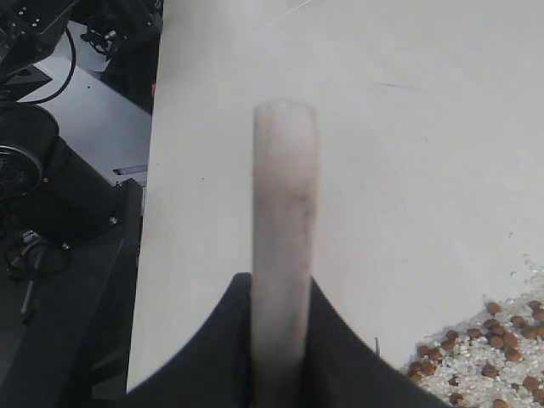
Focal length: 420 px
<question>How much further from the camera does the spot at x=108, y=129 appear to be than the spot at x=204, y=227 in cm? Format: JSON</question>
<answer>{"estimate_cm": 92.3}</answer>
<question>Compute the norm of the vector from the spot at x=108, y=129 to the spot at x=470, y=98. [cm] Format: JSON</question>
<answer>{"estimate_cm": 122.3}</answer>
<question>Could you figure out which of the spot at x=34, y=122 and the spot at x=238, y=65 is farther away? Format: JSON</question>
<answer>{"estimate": "spot at x=238, y=65"}</answer>
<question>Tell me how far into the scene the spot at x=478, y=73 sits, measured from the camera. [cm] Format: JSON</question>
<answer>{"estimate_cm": 43.4}</answer>
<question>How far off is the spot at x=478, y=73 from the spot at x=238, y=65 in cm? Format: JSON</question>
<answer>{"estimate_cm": 40.5}</answer>
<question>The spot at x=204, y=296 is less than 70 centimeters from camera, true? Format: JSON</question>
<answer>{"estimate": true}</answer>
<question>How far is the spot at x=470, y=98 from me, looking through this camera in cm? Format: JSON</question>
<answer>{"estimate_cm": 41.6}</answer>
